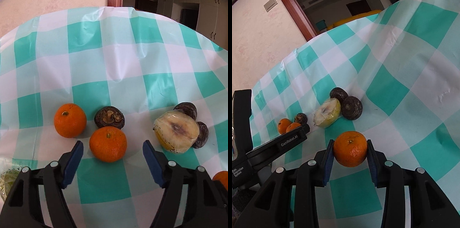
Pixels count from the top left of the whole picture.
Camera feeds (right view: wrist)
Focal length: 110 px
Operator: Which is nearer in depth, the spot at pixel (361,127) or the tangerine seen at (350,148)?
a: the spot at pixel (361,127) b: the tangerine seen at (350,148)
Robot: b
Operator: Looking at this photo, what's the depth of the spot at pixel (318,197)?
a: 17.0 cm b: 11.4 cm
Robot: b
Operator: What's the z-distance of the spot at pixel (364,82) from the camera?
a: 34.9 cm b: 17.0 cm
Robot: b
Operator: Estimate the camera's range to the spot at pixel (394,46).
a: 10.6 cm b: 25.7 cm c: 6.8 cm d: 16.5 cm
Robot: a
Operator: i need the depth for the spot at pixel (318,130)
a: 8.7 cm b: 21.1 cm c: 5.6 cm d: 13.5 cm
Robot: b
